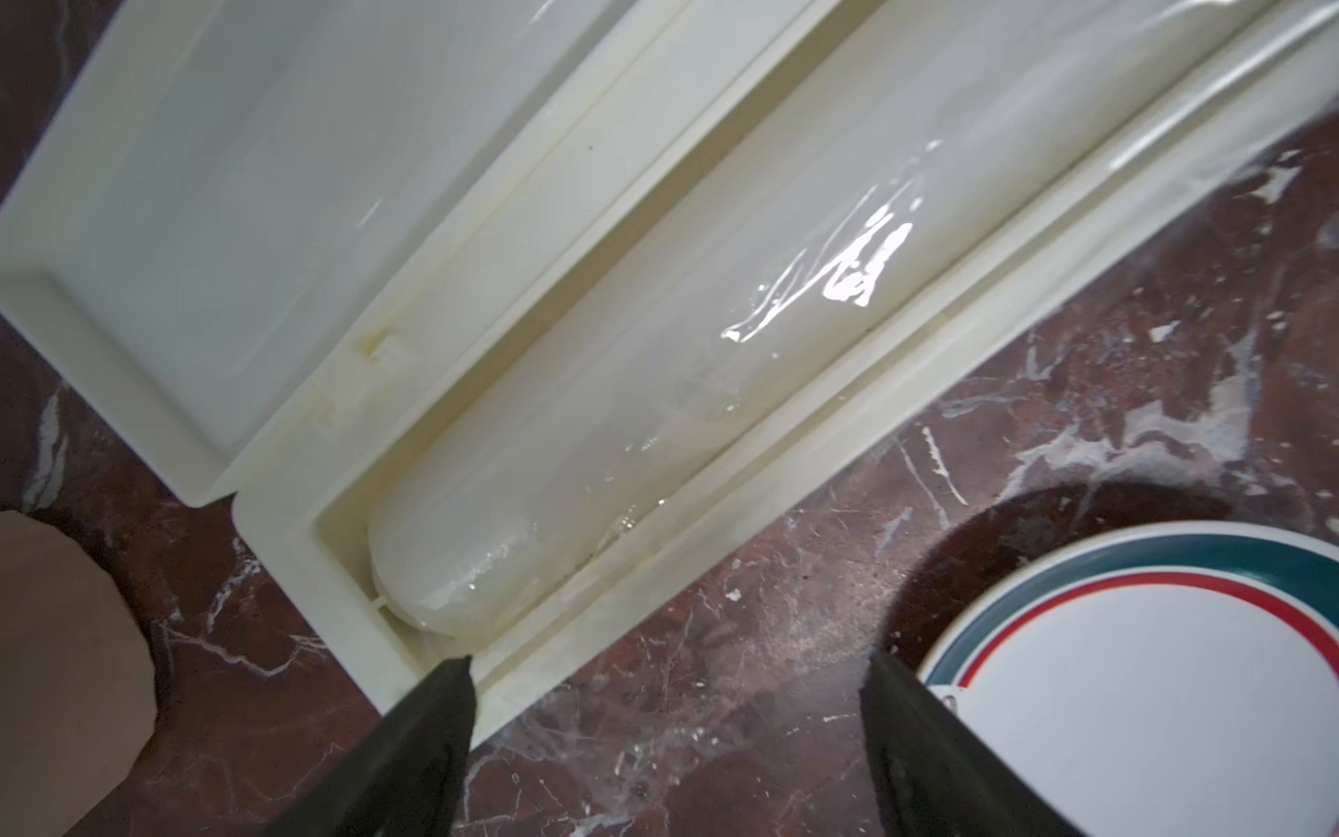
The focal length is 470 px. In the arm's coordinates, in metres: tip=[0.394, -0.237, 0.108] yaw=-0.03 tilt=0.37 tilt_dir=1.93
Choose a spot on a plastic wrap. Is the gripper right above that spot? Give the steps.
Plastic wrap: at (964, 97)
Going straight down, the gripper lands at: (680, 617)
Offset right in the image ≈ 0.058 m
Offset up in the image ≈ 0.110 m
Image right, in the arm's axes = (cos(yaw), sin(yaw)) = (cos(-0.03), sin(-0.03)) = (1.000, -0.030)
Image up, in the arm's axes = (-sin(yaw), cos(yaw)) = (0.030, 1.000)
Move = offset right * image right + offset up * image up = 0.058 * (1.000, -0.030) + 0.110 * (0.030, 1.000) = (0.061, 0.108) m
Goal = tip + move = (0.394, -0.237) + (0.061, 0.108) = (0.455, -0.129) m
Distance to move = sqrt(0.061^2 + 0.108^2) = 0.124 m
Lined up (within 0.02 m)? 0.124 >= 0.02, so no
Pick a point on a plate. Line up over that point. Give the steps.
Plate: at (1141, 667)
Going straight down, the gripper lands at: (680, 617)
Offset right in the image ≈ 0.161 m
Offset up in the image ≈ -0.044 m
Image right, in the arm's axes = (cos(yaw), sin(yaw)) = (cos(-0.03), sin(-0.03)) = (1.000, -0.030)
Image up, in the arm's axes = (-sin(yaw), cos(yaw)) = (0.030, 1.000)
Move = offset right * image right + offset up * image up = 0.161 * (1.000, -0.030) + (-0.044) * (0.030, 1.000) = (0.160, -0.049) m
Goal = tip + move = (0.394, -0.237) + (0.160, -0.049) = (0.554, -0.286) m
Distance to move = sqrt(0.160^2 + (-0.049)^2) = 0.167 m
Lined up before moving (within 0.02 m)? 0.167 >= 0.02, so no
